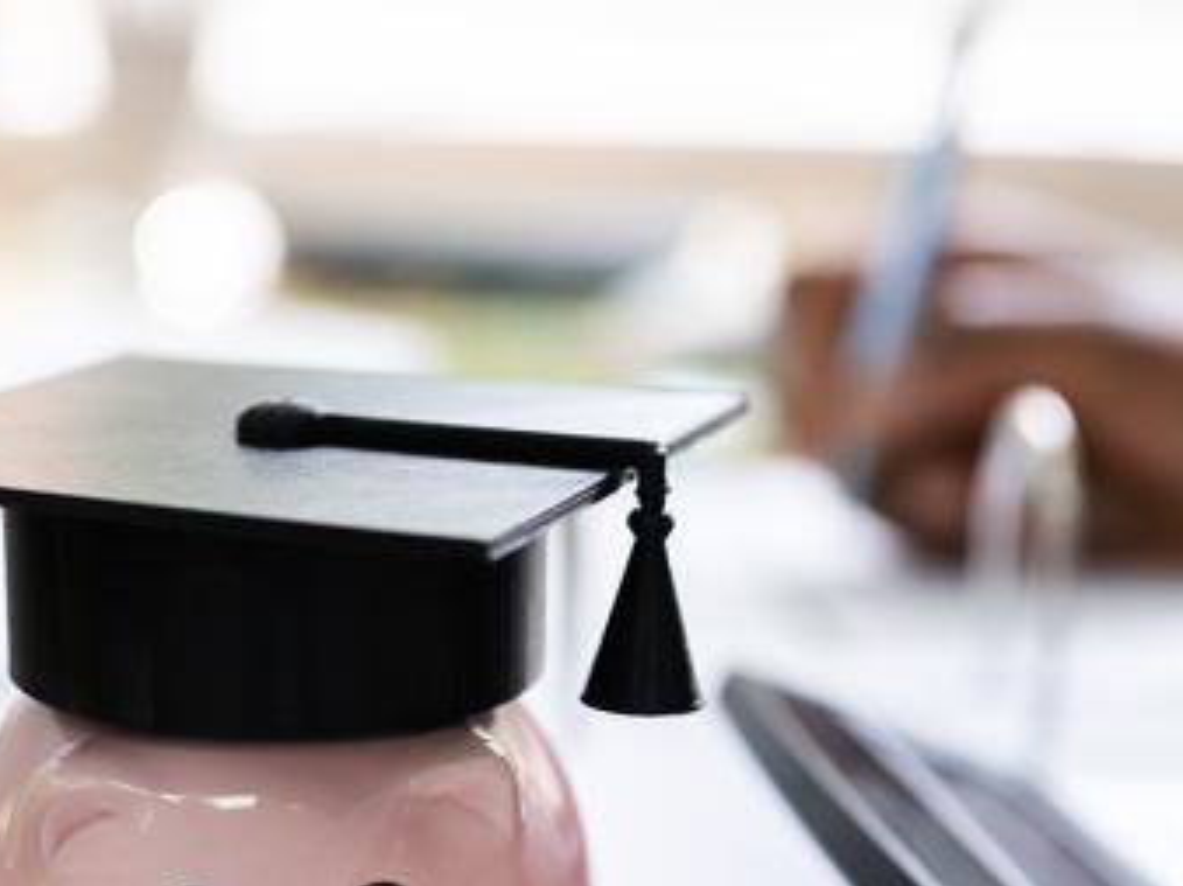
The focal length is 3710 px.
Estimate how far from the lens the black graduation cap is. Report lengths in inches.
17.6

